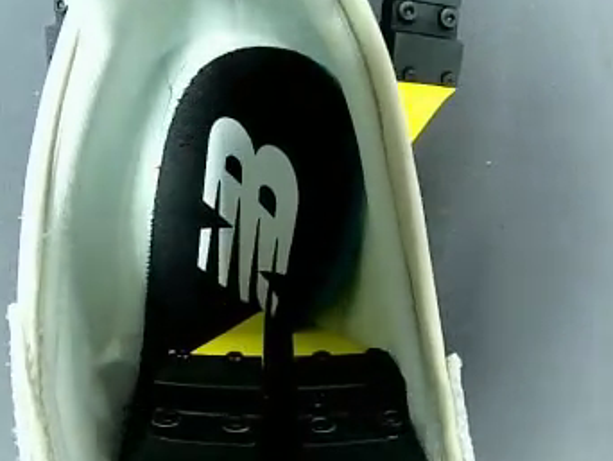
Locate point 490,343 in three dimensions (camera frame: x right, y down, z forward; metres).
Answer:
(0.082, 0.053, 0.151)

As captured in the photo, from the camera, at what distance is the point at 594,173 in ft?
0.514

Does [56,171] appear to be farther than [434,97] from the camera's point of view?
No

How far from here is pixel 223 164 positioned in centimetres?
9.6

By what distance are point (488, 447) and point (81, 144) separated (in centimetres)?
20.6

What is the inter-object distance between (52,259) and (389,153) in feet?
0.227

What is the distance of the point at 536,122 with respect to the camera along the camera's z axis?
15.4 centimetres

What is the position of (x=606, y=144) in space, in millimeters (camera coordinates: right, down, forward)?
(168, -39, 158)

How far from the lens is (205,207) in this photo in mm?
100

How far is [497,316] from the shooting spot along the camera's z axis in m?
0.151

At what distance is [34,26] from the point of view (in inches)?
5.34

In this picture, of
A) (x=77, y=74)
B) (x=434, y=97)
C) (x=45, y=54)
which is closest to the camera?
(x=77, y=74)

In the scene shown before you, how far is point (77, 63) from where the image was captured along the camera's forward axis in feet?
0.191

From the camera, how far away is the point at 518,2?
0.507 feet

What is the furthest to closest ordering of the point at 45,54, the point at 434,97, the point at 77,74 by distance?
the point at 45,54
the point at 434,97
the point at 77,74

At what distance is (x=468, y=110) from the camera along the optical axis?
0.151 meters

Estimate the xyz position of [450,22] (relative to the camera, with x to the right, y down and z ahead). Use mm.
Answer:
(41, -55, 86)

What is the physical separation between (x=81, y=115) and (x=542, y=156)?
182 mm

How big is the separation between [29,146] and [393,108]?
0.526 ft

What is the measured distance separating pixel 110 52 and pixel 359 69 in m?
0.049

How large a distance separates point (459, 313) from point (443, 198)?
0.162 feet

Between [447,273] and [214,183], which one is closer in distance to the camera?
[214,183]

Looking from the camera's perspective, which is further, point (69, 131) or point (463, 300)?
point (463, 300)
